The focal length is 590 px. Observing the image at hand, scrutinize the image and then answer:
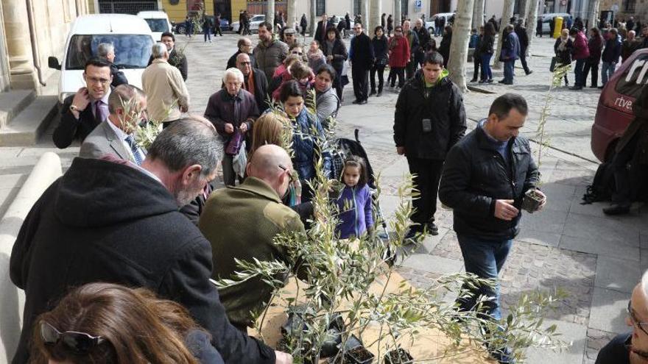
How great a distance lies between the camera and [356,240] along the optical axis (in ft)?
7.13

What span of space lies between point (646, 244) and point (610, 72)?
12826mm

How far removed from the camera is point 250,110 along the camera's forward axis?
22.4ft

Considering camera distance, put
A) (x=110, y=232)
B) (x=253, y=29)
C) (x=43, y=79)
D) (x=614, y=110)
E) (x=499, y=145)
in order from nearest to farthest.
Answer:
(x=110, y=232) → (x=499, y=145) → (x=614, y=110) → (x=43, y=79) → (x=253, y=29)

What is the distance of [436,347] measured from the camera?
2793 millimetres

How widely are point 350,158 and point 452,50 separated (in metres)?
10.6

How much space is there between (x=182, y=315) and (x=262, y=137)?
9.62 feet

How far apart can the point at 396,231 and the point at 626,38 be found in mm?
18509

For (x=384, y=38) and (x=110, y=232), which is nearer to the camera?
(x=110, y=232)

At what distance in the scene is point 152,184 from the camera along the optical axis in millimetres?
2008

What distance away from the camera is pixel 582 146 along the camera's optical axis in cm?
1027

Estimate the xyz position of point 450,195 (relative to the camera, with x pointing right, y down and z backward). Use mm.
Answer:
(834, 88, -3926)

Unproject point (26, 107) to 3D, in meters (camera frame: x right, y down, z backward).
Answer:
(-5.69, -1.42, -11.38)

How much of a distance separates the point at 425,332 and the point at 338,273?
1.04 meters

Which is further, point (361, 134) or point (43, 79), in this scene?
point (43, 79)

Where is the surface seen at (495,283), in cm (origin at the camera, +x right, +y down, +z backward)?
(68, 41, -237)

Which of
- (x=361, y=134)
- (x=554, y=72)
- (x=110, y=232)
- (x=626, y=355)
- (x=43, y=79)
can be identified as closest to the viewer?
(x=110, y=232)

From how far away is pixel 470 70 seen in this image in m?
20.5

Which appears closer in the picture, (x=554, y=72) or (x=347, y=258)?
(x=347, y=258)

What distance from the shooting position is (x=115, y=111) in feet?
13.1

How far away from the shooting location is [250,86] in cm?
779

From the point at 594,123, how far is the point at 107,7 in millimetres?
43553

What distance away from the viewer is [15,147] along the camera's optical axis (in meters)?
9.62
